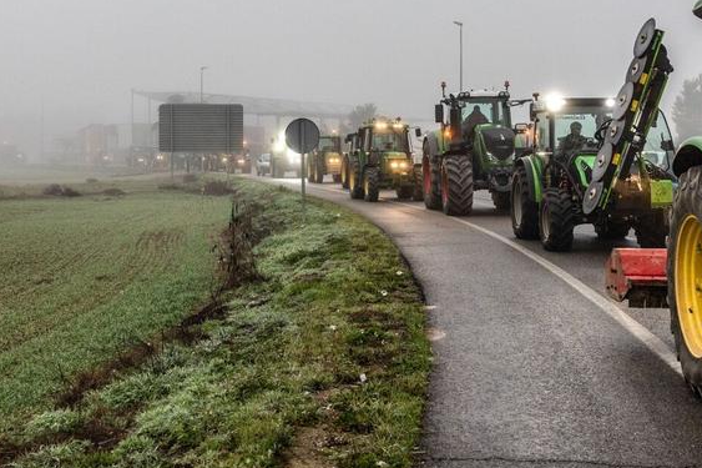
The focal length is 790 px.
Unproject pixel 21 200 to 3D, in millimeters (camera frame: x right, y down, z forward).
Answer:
(-17410, -1796, 40908)

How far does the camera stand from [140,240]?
71.9 feet

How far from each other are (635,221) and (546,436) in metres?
7.95

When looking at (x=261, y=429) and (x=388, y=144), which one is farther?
(x=388, y=144)

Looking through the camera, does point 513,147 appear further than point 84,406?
Yes

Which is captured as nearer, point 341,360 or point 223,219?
point 341,360

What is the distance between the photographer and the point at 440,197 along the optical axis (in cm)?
2170

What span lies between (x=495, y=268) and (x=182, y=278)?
6440 mm

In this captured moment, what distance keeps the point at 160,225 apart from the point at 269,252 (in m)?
11.5

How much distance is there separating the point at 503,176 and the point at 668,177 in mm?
6984

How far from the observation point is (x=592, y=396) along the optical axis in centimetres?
580

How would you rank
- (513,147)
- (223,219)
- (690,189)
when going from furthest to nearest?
(223,219) > (513,147) > (690,189)

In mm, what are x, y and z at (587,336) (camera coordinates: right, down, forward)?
(2140, 906, 7514)

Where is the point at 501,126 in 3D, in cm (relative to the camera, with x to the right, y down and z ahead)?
(371, -270, 1978)

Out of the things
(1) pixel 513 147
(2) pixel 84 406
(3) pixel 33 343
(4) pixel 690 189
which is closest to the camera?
(4) pixel 690 189

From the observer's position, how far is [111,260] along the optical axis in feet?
60.3

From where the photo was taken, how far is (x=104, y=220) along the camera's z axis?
28314mm

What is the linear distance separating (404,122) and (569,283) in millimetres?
17685

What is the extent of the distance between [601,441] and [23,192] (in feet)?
151

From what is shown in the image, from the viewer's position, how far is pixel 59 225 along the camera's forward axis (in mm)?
26773

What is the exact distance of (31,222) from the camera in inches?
1100

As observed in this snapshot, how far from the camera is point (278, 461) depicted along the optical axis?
4650mm

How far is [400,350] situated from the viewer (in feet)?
22.9
